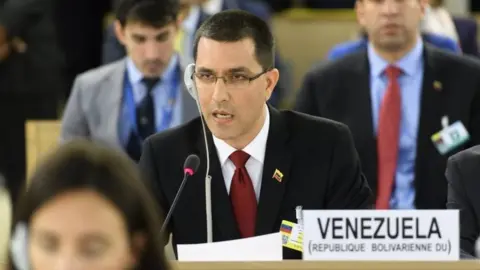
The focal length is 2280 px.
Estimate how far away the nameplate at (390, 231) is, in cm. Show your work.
Edges: (303, 234), (459, 234)
True size ≈ 32.8 cm
Size in the image = 459 - 303 = 156 px
Depth = focal length × true size / size in the image = 2280 × 32.8 / 156 = 479.4 cm
